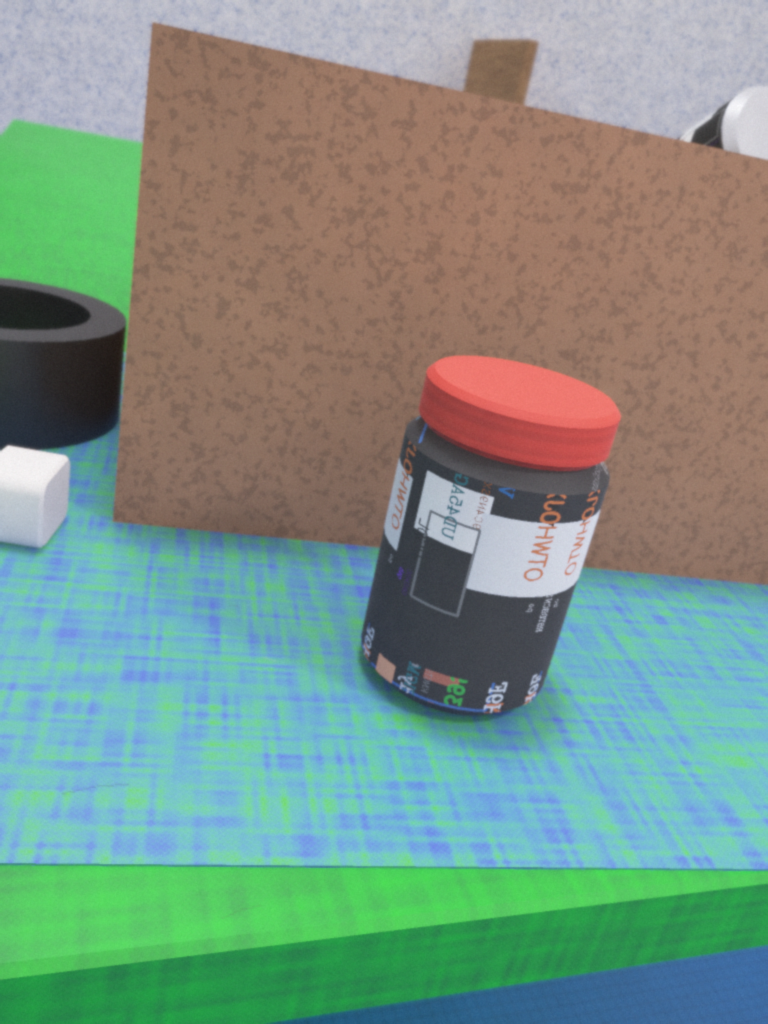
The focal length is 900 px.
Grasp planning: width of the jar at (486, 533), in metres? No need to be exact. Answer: 0.06
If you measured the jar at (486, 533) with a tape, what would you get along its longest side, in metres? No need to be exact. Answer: 0.11
